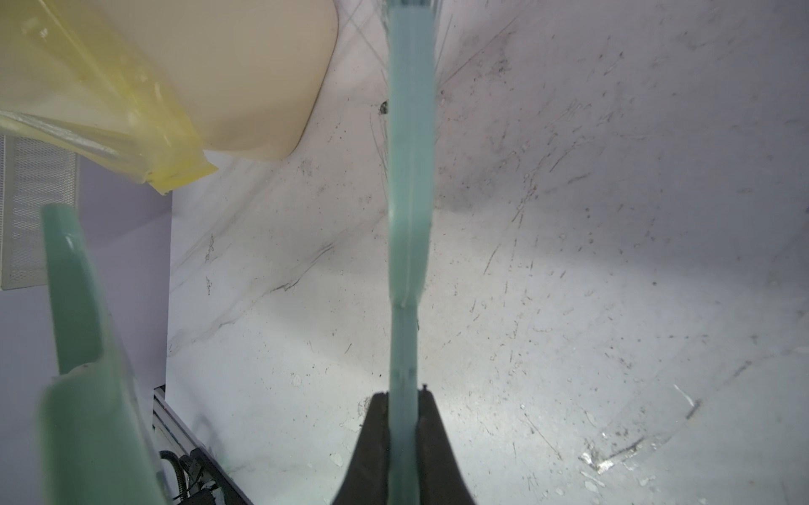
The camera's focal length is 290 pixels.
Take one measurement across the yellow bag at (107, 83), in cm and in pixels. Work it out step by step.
Real size: about 8.4 cm
Edges: (80, 153), (124, 41)
Size in pixels = sqrt((124 - 80)^2 + (153 - 41)^2) = 120 px
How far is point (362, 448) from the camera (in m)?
0.070
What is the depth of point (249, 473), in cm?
36.7
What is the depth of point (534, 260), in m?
0.178
